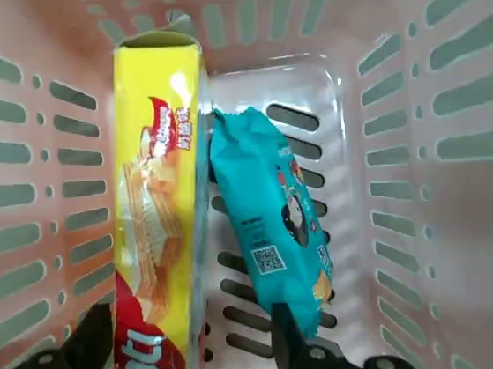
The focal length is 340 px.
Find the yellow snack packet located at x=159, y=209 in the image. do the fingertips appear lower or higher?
lower
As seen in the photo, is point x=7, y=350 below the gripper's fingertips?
yes
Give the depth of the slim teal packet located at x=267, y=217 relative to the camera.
17.2 cm
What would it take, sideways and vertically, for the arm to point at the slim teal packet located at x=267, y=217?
right by 3.6 cm, then up by 3.9 cm
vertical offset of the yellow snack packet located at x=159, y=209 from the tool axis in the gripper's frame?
up by 5.1 cm
